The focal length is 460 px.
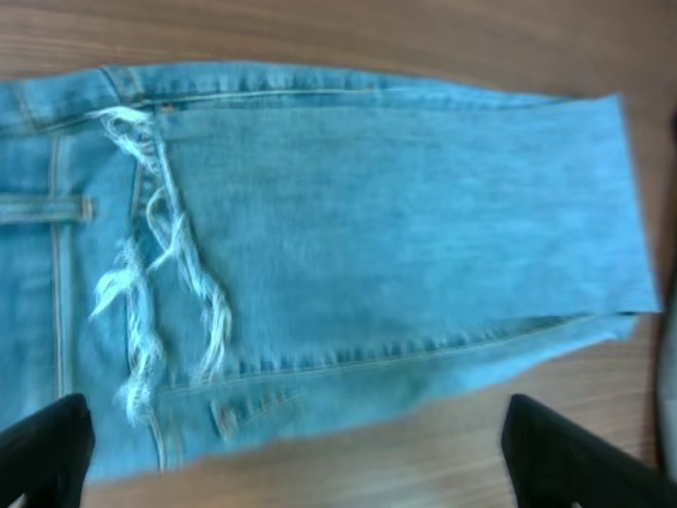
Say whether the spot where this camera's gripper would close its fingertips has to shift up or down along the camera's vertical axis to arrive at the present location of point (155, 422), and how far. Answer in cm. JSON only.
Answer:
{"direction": "down", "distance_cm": 5.0}

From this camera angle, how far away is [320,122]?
292mm

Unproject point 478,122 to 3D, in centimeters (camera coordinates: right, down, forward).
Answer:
(10.5, -10.0, 35.5)

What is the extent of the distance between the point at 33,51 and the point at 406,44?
24.3cm

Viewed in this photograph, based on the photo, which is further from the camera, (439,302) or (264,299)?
(439,302)

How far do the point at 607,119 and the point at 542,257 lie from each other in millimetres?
150

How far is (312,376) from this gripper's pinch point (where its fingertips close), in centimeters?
17.7

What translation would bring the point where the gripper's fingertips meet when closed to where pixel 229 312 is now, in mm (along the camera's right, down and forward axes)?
(-51, -2, 151)

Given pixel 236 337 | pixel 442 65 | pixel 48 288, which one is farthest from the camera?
pixel 442 65

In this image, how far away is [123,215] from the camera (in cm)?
22.1

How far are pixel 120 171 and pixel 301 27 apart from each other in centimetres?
15.7

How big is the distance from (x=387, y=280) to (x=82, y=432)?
0.23 meters

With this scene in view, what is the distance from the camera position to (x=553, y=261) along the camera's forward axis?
36.0 cm

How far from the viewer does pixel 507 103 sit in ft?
1.24

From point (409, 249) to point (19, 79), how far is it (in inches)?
9.59

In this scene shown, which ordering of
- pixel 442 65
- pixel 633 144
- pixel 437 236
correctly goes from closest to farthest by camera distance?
pixel 437 236, pixel 442 65, pixel 633 144

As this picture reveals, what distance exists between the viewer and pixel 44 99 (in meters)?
0.21

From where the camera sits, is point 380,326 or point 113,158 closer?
point 113,158

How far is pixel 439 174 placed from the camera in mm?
329

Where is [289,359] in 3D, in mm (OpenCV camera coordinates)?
(-28, 60, 262)

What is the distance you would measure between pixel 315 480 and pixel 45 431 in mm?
254

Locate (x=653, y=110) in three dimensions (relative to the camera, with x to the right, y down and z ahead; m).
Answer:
(0.320, -0.146, 0.490)

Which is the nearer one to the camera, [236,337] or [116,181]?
[116,181]

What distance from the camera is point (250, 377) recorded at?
0.25 metres

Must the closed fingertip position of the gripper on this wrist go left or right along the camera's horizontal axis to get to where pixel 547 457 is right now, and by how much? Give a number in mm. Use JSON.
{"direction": "right", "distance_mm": 45}

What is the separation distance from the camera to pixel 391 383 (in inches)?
11.49

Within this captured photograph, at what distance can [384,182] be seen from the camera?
0.31 m
